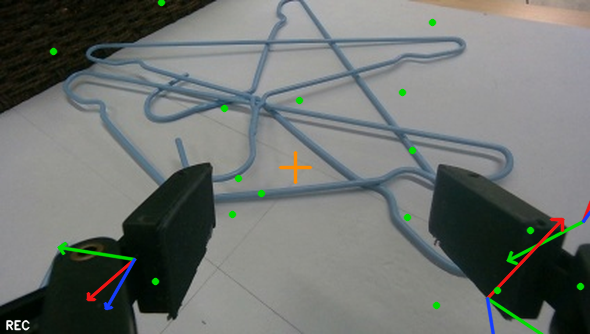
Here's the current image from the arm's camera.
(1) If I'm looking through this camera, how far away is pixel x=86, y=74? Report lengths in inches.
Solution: Close to 12.7 in.
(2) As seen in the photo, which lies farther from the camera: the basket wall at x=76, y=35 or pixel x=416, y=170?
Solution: The basket wall at x=76, y=35.
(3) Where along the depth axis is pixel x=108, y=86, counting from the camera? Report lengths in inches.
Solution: I'd say 12.0 in.
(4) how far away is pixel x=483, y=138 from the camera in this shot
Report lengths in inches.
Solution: Around 8.8 in.
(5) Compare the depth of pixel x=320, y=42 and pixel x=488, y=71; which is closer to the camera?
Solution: Pixel x=488, y=71, it seems.
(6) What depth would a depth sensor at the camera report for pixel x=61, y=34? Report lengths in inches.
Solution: Maybe 12.0 in.
